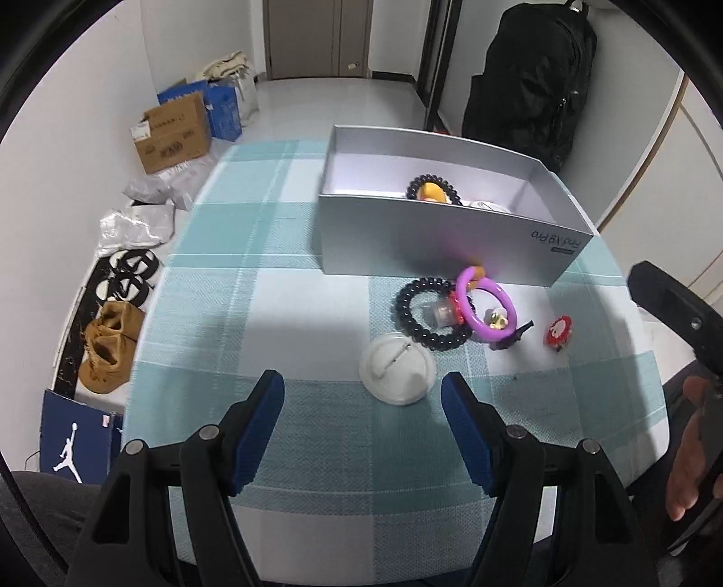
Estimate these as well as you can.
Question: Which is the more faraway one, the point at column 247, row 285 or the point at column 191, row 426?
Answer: point at column 247, row 285

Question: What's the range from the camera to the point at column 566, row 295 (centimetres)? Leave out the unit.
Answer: 18.6

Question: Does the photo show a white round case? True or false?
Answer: true

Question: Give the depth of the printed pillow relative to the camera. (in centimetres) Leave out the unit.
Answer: not found

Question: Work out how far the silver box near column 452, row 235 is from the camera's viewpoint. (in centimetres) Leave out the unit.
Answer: 14.7

